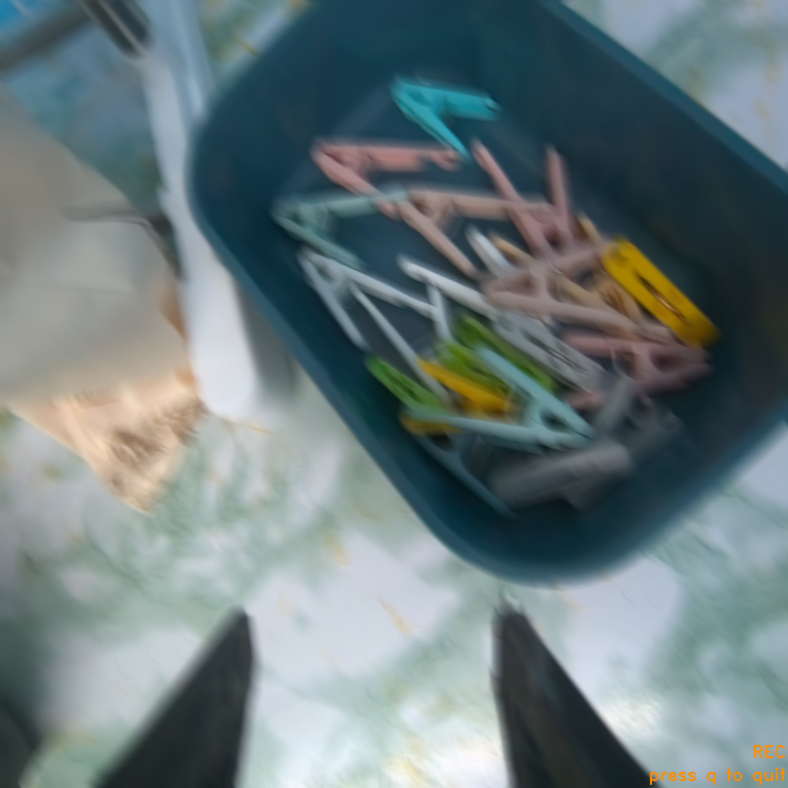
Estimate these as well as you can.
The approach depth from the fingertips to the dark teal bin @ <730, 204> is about 115mm.
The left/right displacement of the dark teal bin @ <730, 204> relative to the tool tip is 137mm right.
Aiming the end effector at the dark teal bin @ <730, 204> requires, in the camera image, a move up.
